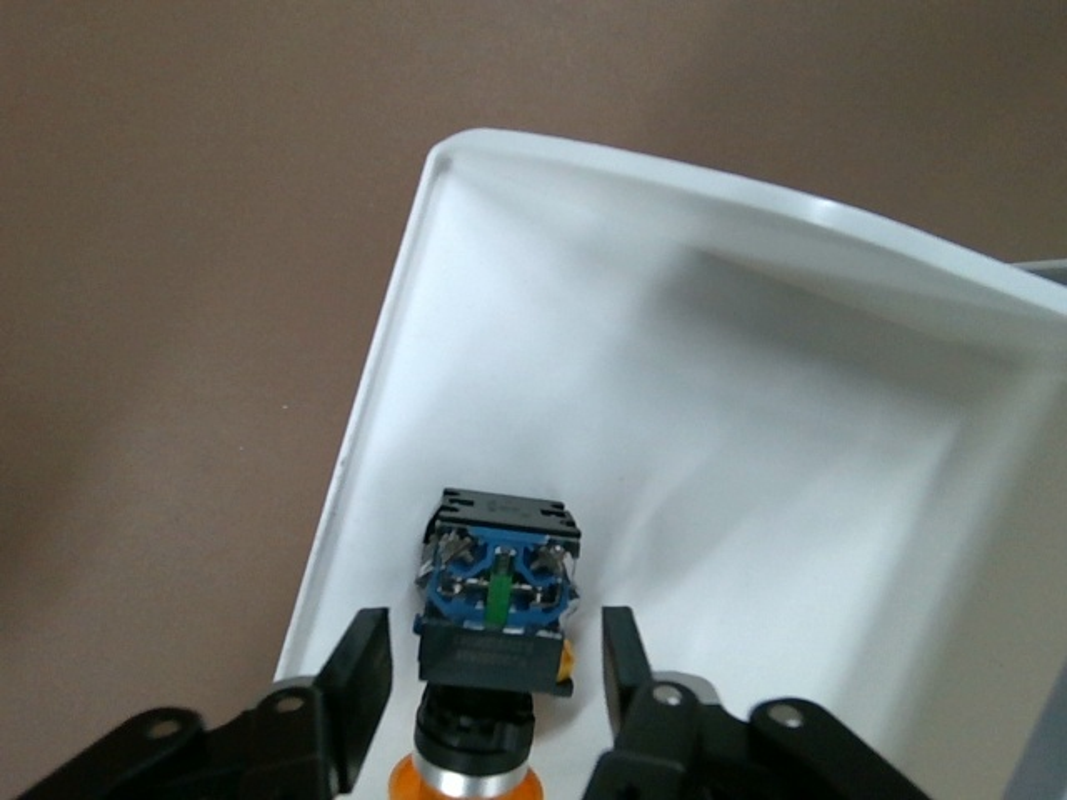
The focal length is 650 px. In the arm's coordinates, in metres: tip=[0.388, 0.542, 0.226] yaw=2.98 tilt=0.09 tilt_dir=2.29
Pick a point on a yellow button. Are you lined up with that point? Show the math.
Yellow button: at (495, 605)
Going straight down, the gripper lands at: (494, 637)
Gap right in the picture ≈ 0.000 m
Gap up in the picture ≈ 0.016 m
Picture right, in the arm's axes = (cos(yaw), sin(yaw)) = (cos(2.98), sin(2.98)) = (-0.987, 0.161)
Picture up, in the arm's axes = (-sin(yaw), cos(yaw)) = (-0.161, -0.987)
Move = gap right × picture right + gap up × picture up = 0.000 × (-0.987, 0.161) + 0.016 × (-0.161, -0.987) = (-0.003, -0.016) m
Goal = tip + move = (0.388, 0.542) + (-0.003, -0.016) = (0.385, 0.526) m
Length of the move = √((-0.003)² + (-0.016)²) = 0.016 m
Lined up (within 0.02 m)? 0.016 < 0.02, so yes
